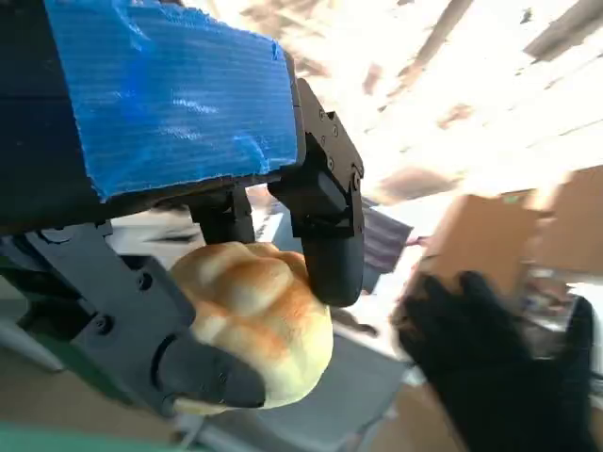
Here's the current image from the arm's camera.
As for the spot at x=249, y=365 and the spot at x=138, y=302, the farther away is the spot at x=249, y=365.
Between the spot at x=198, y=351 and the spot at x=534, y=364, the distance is 27.2 cm.
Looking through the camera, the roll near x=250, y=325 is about 11.0 cm away.
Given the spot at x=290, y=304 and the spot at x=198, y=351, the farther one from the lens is the spot at x=290, y=304.
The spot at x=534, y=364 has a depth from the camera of 26.4 cm.
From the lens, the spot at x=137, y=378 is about 7.1 cm away.
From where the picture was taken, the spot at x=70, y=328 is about 6.6 cm away.
